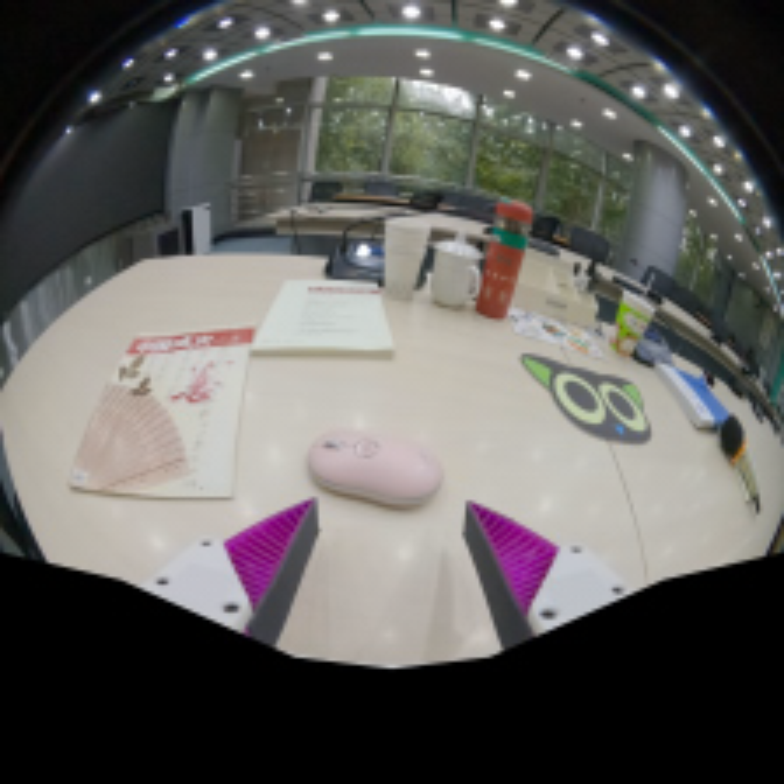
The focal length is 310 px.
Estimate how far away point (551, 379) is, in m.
0.397
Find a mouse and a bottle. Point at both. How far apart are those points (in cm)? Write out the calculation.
Mouse: pixel (383, 470), depth ≈ 21.9 cm
Bottle: pixel (512, 218), depth ≈ 42.3 cm
Difference across the image ≈ 40.3 cm
Depth difference = 42.3 − 21.9 = 20.4 cm
Distance = √(difference across the image² + depth difference²) = √(40.3² + 20.4²) = 45.2 cm
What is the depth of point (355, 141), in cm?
359.5
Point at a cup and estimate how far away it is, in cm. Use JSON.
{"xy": [404, 243], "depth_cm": 46.7}
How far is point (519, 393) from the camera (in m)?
0.361
